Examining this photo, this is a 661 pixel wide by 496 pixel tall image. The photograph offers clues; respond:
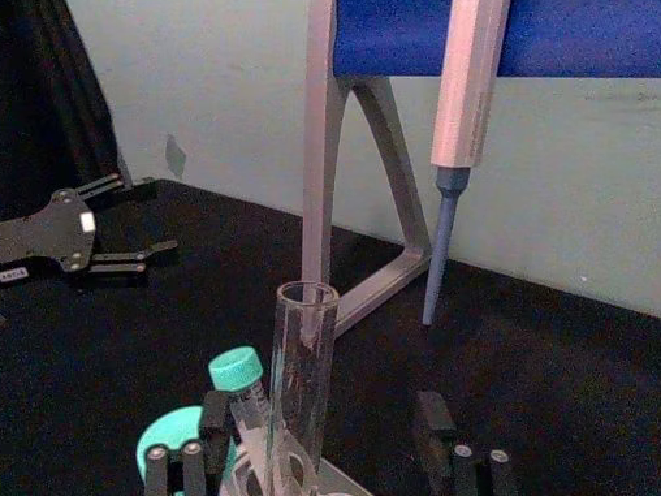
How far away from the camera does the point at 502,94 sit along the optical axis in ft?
1.342

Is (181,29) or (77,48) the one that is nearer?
(181,29)

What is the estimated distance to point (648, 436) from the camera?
30.6 cm

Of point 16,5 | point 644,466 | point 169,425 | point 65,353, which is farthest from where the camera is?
point 16,5

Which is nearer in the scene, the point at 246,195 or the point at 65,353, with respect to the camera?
the point at 65,353

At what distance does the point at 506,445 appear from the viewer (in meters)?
0.313

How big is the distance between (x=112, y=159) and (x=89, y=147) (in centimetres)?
5.0

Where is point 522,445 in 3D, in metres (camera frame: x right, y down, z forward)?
(0.114, 0.118, 0.312)

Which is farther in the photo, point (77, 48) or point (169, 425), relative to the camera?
point (77, 48)

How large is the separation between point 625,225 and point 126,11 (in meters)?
0.695

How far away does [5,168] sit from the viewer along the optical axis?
0.853 meters

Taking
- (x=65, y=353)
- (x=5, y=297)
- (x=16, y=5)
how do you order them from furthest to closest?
(x=16, y=5) > (x=5, y=297) > (x=65, y=353)

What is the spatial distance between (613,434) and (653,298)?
139 mm

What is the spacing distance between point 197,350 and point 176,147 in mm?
470

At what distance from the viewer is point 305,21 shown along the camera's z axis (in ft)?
1.691

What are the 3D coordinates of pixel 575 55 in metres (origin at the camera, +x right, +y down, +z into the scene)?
(0.114, -0.090, 0.244)

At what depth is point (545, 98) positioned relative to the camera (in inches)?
15.29

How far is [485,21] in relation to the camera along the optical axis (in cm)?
24.6

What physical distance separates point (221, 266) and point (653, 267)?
0.396 meters

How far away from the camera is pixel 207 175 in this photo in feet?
2.554

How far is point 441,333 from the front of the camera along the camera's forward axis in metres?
0.413

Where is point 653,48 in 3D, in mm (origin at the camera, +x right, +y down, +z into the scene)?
(136, -84, 222)

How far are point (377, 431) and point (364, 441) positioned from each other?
0.037ft
